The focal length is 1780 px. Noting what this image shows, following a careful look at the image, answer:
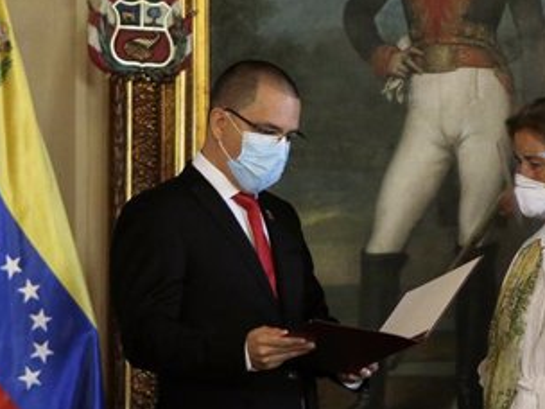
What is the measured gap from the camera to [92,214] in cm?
650

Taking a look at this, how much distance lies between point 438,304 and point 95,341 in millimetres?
1941

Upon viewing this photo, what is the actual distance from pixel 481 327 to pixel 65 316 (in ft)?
4.74

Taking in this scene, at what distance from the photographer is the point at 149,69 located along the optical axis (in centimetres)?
624

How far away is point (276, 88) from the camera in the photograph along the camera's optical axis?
4950 mm

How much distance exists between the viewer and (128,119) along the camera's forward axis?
6.37 m

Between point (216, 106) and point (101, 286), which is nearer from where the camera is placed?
point (216, 106)

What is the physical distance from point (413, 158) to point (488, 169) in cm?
27

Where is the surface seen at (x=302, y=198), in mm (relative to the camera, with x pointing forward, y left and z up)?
(6361, -106, 22)

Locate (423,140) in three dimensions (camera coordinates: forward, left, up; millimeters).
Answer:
(6286, -535, 226)

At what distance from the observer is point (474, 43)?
20.6 feet

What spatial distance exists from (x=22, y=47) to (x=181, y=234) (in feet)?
6.53

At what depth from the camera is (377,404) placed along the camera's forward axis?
6.28 metres

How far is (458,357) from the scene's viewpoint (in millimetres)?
6232

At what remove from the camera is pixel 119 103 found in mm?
6365

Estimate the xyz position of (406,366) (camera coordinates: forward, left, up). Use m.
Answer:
(6.26, -0.47, -0.57)

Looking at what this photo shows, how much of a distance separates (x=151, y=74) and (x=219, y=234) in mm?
1536

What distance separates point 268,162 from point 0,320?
5.30 ft

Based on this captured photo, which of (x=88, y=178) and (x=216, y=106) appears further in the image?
(x=88, y=178)

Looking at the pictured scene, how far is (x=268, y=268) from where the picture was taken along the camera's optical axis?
16.2 feet

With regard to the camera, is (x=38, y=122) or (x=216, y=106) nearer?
(x=216, y=106)
